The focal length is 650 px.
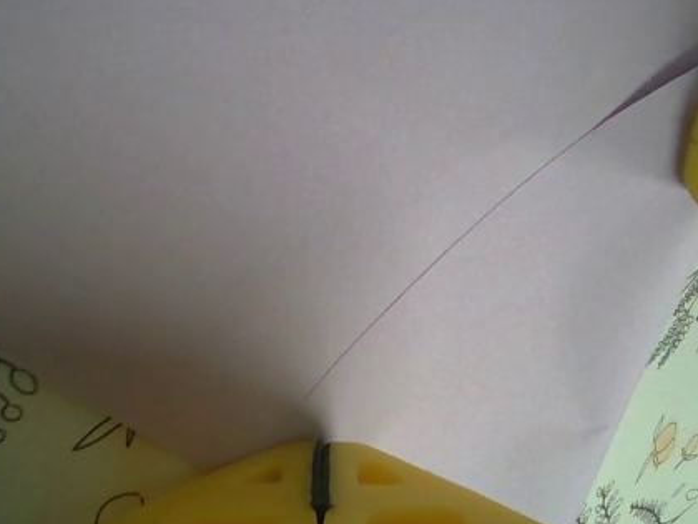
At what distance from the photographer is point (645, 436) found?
0.167m

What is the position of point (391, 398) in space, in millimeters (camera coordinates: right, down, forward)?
(6, 20, 99)

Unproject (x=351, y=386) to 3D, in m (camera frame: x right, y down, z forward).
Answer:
(0.000, 0.018, 0.093)

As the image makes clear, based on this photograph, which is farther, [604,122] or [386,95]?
[604,122]

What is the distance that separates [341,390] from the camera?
0.302ft

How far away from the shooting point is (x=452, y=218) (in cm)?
9.3

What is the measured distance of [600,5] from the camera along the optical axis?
0.096 m

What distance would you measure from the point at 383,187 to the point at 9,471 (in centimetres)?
5.4

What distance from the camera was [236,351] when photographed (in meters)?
0.078

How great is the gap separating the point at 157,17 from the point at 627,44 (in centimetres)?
7.8

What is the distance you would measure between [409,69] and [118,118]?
0.036m

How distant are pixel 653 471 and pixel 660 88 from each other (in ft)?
0.363

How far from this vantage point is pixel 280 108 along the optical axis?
2.74 inches

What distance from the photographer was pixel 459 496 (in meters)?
0.074

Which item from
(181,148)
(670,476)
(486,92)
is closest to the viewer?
(181,148)

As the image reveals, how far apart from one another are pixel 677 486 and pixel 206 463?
16.3 cm

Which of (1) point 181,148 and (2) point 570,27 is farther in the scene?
(2) point 570,27

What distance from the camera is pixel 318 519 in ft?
0.227

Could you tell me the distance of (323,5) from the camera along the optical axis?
68 mm

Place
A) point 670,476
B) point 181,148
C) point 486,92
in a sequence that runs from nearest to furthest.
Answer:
point 181,148 < point 486,92 < point 670,476

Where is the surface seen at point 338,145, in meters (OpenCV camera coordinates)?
(-0.001, -0.014, 0.076)

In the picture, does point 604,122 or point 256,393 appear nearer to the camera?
point 256,393
